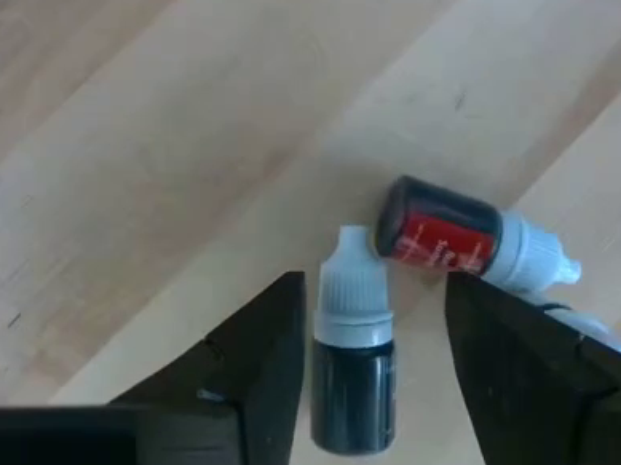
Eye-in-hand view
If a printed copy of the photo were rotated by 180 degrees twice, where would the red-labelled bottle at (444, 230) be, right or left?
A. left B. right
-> B
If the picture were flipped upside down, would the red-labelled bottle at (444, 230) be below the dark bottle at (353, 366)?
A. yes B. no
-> A
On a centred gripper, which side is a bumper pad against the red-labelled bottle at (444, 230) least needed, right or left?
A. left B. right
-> A
